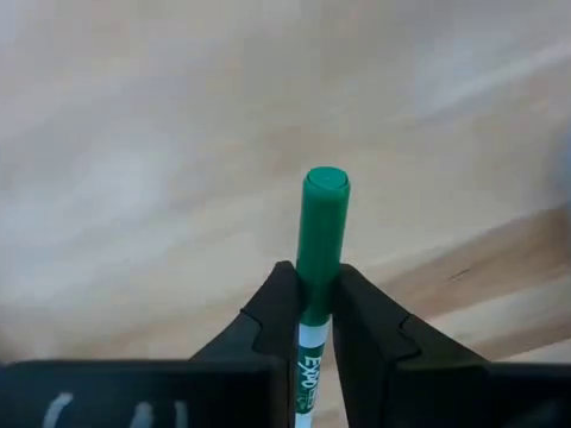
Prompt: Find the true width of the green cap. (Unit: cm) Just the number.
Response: 1.0

